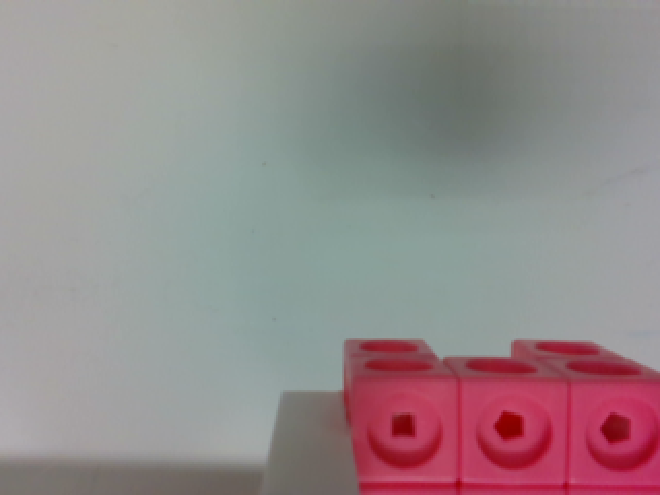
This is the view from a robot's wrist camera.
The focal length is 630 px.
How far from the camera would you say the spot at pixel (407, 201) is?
roughly 24.0cm
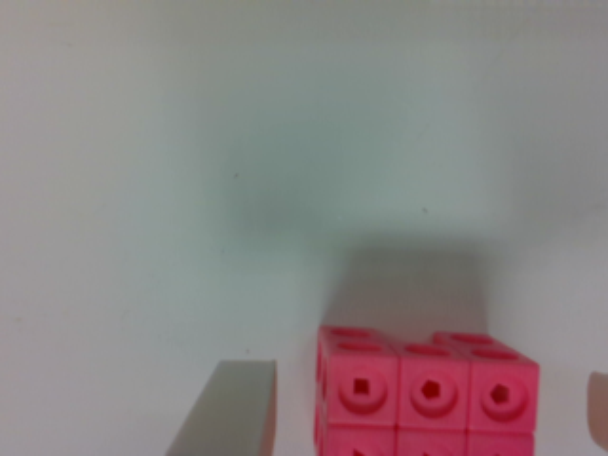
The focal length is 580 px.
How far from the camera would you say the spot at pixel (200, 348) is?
roughly 19.6cm
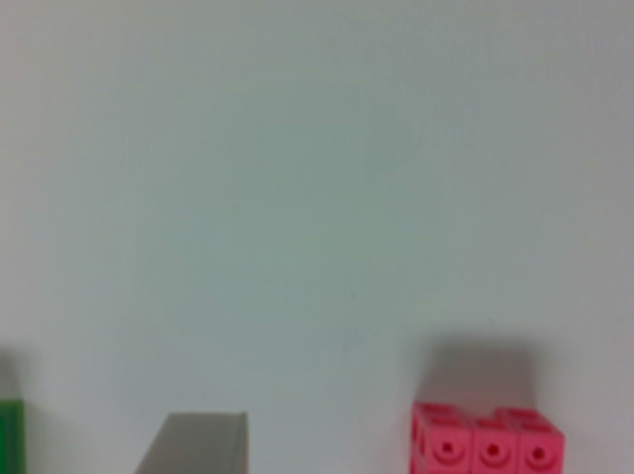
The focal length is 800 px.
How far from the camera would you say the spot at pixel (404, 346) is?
roughly 38.3cm
